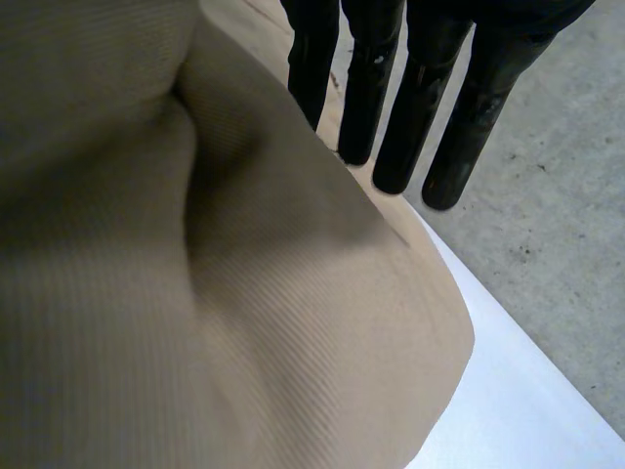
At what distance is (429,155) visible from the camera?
598 mm

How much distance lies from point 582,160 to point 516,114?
0.344ft

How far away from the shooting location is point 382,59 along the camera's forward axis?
13.1cm

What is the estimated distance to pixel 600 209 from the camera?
1.629 ft

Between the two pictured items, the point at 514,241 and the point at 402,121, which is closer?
the point at 402,121

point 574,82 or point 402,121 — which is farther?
point 574,82

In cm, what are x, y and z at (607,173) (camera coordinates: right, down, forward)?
(38.5, -7.5, 49.1)

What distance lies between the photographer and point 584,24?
495 mm

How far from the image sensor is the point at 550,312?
529 mm

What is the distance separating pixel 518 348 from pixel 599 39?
40.5 centimetres

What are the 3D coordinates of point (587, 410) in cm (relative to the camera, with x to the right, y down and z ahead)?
(34.2, 22.1, 46.9)

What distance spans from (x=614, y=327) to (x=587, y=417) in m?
0.13

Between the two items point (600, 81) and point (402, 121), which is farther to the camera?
point (600, 81)

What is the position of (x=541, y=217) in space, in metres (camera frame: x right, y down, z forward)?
(0.321, -0.019, 0.528)

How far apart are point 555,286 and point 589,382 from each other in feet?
0.44

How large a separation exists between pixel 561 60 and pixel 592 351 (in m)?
0.39

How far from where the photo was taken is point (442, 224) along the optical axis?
23.23 inches

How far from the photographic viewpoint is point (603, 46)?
487 mm

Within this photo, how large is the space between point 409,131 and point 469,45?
52.8cm

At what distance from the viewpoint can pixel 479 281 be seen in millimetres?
560

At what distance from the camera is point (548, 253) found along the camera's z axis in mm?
527
